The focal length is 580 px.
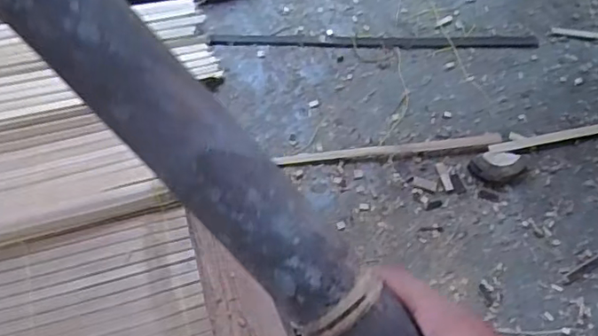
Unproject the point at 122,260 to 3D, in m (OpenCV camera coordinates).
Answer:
(-0.183, 0.096, 0.608)

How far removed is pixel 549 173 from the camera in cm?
69.8

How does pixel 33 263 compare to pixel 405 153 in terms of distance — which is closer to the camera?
pixel 33 263

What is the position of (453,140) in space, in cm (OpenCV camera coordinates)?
(19.3, -3.4, 72.2)

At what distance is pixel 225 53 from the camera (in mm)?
785

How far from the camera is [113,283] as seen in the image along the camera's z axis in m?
0.60

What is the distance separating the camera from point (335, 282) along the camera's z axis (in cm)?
32.2

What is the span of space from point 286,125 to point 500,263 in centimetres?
30.9

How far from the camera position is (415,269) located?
2.153 feet

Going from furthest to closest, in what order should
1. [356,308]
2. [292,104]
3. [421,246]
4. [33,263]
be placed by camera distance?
[292,104]
[421,246]
[33,263]
[356,308]

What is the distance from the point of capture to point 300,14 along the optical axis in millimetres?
823

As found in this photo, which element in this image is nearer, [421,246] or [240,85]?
[421,246]

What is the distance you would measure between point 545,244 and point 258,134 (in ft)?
1.21

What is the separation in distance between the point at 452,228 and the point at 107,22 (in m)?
0.49

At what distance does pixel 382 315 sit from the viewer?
1.083ft

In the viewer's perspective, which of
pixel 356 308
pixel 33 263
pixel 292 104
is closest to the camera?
pixel 356 308

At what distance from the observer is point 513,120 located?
732mm

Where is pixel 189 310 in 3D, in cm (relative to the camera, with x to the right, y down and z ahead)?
(-11.0, 14.3, 58.1)

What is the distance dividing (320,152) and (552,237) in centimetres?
28.9

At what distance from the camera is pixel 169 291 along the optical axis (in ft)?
1.94

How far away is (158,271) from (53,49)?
34.0 centimetres

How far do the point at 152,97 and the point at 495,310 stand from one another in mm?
473

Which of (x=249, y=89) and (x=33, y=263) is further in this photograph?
(x=249, y=89)
